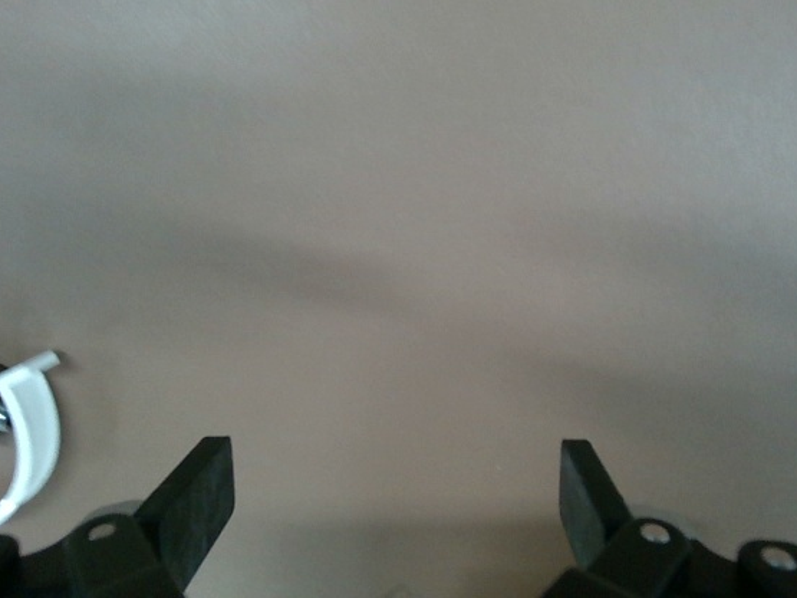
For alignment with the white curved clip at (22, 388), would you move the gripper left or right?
Left.

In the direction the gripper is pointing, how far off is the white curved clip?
16.8 cm.

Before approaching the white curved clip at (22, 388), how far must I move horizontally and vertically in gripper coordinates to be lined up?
23.8 cm left and 3.1 cm down.

